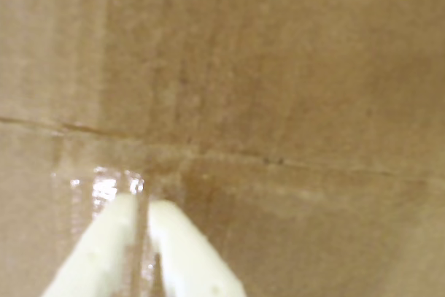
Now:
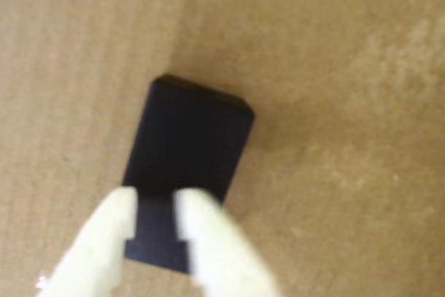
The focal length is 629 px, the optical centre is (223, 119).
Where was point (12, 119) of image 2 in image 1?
out of view
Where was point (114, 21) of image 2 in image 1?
out of view
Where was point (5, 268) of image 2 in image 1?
out of view
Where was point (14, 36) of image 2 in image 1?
out of view
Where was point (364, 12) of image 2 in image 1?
out of view
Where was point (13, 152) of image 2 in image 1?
out of view
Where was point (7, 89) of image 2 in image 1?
out of view
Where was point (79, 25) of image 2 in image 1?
out of view
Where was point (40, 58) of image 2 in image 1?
out of view
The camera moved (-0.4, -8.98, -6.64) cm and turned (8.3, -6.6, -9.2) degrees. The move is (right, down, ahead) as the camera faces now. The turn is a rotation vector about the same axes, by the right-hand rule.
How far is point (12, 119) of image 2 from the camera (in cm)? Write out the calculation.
Match in image 1: out of view, so can't triangulate
Estimated depth ≈ 15.7 cm
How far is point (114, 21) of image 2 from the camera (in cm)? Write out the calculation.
Match in image 1: out of view, so can't triangulate
Estimated depth ≈ 15.8 cm
